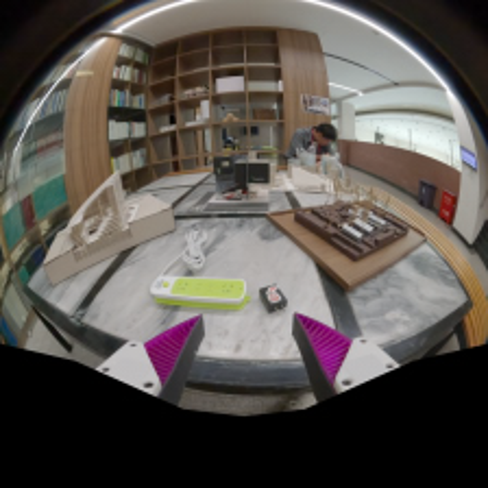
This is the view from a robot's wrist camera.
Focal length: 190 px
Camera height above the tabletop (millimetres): 284
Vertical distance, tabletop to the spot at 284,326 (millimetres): 0
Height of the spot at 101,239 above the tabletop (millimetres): 70
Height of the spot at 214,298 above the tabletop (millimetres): 29
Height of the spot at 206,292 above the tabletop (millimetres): 30
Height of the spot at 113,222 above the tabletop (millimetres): 108
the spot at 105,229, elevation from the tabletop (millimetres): 93
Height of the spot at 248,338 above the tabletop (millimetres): 0
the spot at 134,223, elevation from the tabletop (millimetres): 76
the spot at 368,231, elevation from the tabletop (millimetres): 47
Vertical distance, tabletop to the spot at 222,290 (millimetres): 30
